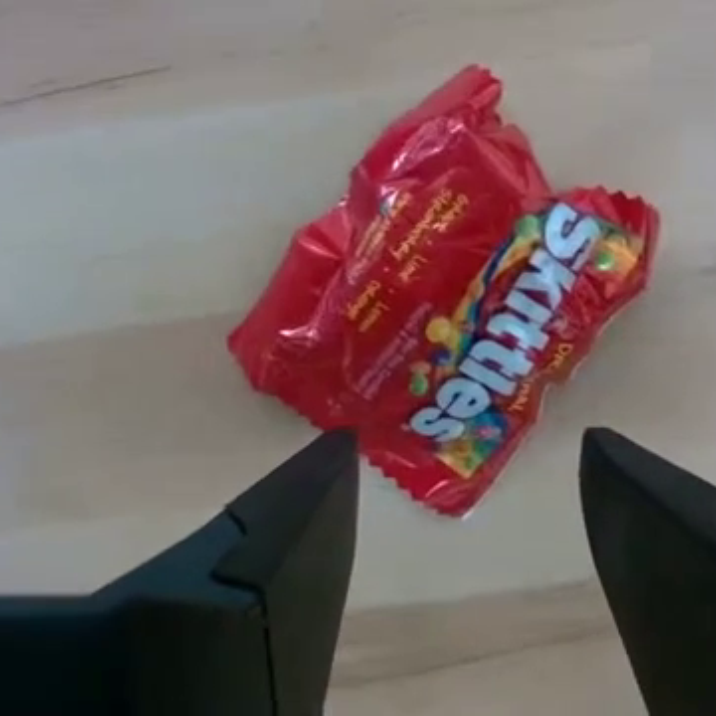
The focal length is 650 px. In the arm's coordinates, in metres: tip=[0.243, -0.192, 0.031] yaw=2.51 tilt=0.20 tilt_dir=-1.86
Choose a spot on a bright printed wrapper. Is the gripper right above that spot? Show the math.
Bright printed wrapper: at (448, 291)
Spot straight below the gripper: (484, 416)
Error right in the picture: about -0.008 m
Error up in the picture: about 0.028 m
Picture right, in the arm's axes = (cos(yaw), sin(yaw)) = (cos(2.51), sin(2.51)) = (-0.807, 0.590)
Picture up, in the arm's axes = (-sin(yaw), cos(yaw)) = (-0.590, -0.807)
Move = error right * picture right + error up * picture up = -0.008 * (-0.807, 0.590) + 0.028 * (-0.590, -0.807) = (-0.010, -0.027) m
New position = tip + move = (0.243, -0.192) + (-0.010, -0.027) = (0.233, -0.219) m
Distance to move = sqrt((-0.010)^2 + (-0.027)^2) = 0.029 m
Lined up (within 0.02 m)? 0.029 >= 0.02, so no
